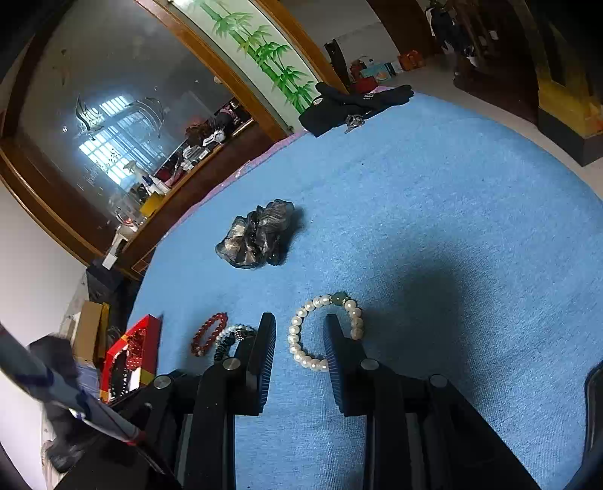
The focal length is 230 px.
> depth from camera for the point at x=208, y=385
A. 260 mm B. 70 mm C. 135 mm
B
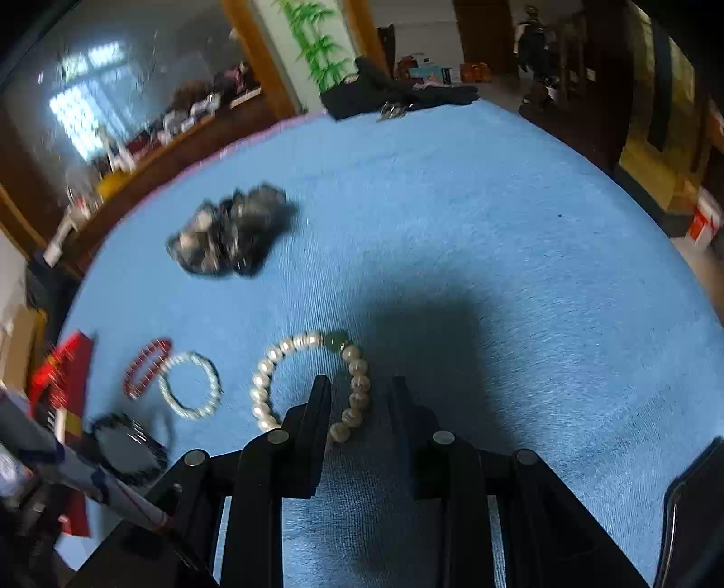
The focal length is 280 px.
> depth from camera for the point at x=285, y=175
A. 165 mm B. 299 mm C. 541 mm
B
